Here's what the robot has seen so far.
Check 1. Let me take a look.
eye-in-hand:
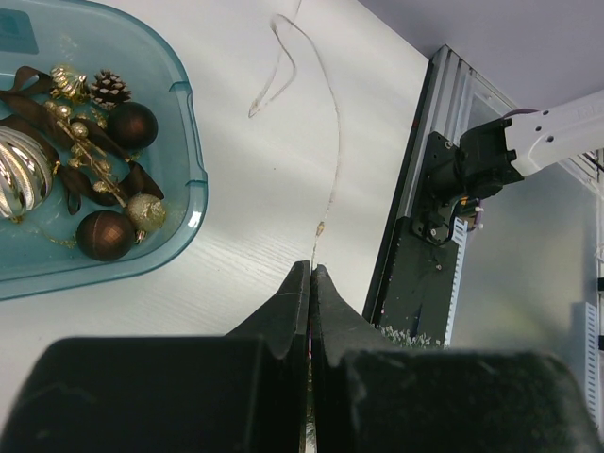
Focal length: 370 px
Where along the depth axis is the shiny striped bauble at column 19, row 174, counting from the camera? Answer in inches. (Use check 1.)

Approx. 11.2 inches

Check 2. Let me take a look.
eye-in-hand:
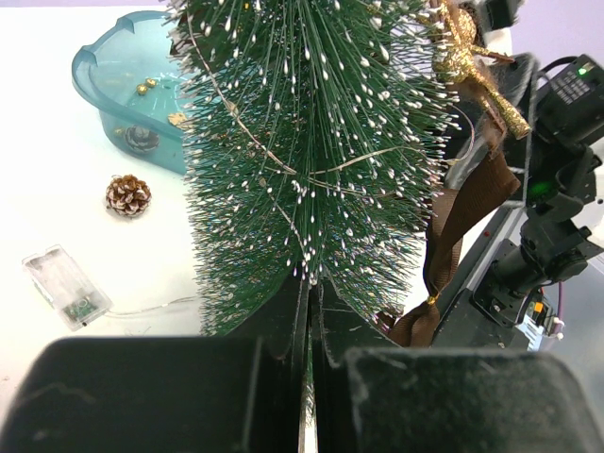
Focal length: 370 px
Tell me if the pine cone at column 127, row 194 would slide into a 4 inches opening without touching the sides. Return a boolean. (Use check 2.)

True

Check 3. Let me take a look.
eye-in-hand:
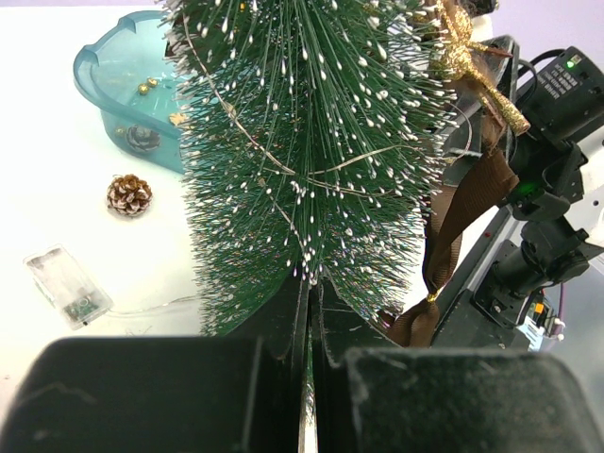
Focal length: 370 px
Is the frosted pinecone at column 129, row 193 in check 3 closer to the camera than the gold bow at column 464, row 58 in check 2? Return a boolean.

False

